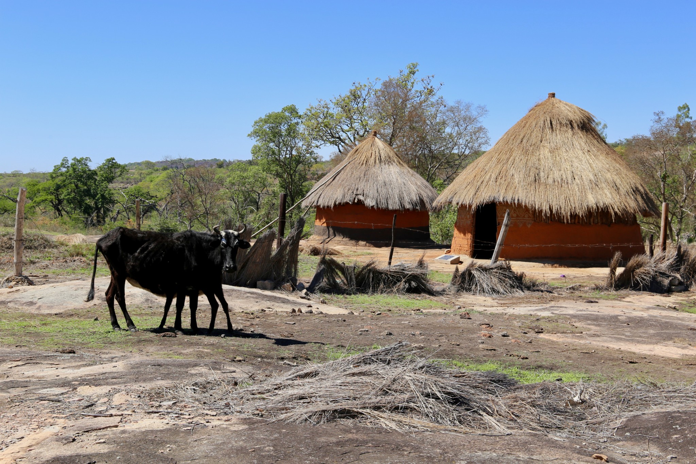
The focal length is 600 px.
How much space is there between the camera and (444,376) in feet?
15.2

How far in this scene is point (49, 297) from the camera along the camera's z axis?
8.66 m

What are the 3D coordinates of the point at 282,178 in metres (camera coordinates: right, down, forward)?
(-3.55, -2.88, 32.34)

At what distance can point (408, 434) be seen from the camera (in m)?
3.68

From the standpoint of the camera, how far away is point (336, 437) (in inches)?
140

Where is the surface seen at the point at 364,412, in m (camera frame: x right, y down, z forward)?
(0.11, 1.21, 3.99)

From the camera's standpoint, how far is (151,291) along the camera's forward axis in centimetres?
730

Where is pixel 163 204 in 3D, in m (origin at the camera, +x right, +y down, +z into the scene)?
(-10.54, -1.55, 34.00)

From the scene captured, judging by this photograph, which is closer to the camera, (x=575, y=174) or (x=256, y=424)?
(x=256, y=424)

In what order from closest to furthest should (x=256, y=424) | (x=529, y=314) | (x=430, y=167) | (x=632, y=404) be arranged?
1. (x=256, y=424)
2. (x=632, y=404)
3. (x=529, y=314)
4. (x=430, y=167)

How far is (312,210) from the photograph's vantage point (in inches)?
1281

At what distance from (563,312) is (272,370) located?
6.01 metres

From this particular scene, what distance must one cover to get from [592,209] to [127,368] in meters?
14.5

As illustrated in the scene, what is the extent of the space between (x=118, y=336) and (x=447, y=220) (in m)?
20.9

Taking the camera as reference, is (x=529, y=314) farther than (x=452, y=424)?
Yes

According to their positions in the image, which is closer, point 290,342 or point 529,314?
point 290,342

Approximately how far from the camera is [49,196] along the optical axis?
27422 millimetres

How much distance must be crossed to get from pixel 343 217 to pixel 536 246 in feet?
26.4

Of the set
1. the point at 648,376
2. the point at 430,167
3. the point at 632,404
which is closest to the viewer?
the point at 632,404

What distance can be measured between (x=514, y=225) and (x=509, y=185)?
1.20m

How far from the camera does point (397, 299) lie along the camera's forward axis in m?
10.8

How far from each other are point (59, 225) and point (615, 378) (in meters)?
22.5

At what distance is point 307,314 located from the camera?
9.07m
